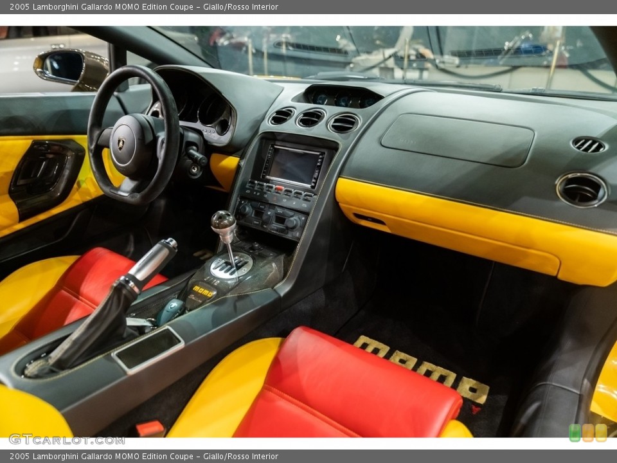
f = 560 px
Is the red leather seat cushion at pixel [344, 395] farther from the camera than the gear shift lever at pixel [225, 229], or is it the other way around? gear shift lever
What's the distance from my viewpoint to the floor mat at pixel [438, 362] (millimetres)? 1414
What length does the gear shift lever at pixel [225, 229] have (millimetres)? 124
100 millimetres of clearance, enough for the gear shift lever at pixel [225, 229]? Yes or no? Yes
Estimate the actual length of the steering wheel. Measure in millimetres. 296
